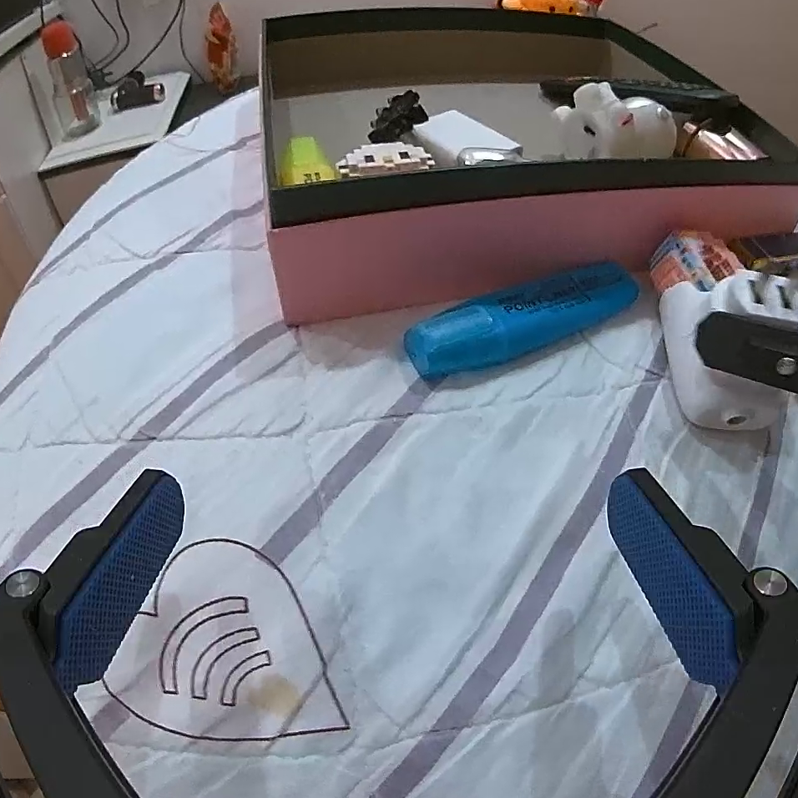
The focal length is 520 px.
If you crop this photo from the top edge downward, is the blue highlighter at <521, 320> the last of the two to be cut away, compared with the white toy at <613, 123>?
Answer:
Yes
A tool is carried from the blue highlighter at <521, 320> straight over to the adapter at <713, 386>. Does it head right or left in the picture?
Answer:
Right
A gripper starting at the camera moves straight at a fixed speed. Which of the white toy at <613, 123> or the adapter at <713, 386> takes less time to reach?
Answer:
The adapter
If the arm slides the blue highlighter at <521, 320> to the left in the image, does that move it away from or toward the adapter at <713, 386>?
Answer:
Away from
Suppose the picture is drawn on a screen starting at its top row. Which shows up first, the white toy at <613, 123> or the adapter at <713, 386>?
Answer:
The white toy
